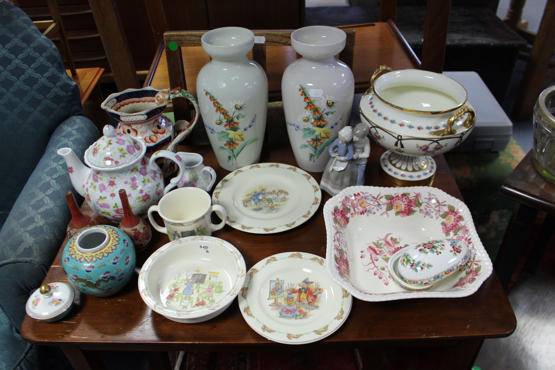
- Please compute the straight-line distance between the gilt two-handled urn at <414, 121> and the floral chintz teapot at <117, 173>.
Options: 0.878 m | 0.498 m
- 0.498 m
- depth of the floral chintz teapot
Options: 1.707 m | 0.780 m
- 0.780 m
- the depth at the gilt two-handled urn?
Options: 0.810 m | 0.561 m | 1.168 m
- 0.810 m
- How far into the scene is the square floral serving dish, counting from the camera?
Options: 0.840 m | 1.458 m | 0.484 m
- 0.840 m
